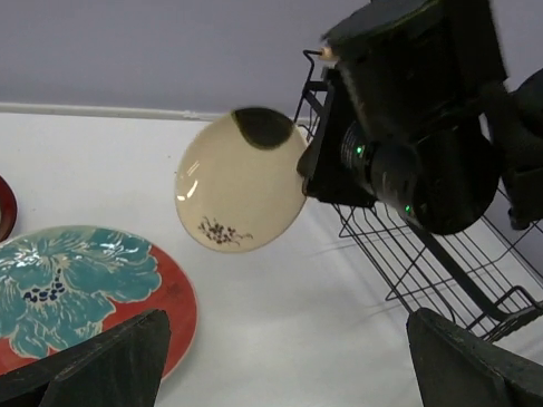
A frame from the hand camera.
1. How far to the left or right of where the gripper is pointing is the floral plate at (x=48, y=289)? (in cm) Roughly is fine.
left: 25 cm
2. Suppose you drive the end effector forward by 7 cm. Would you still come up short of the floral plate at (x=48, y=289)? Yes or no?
yes
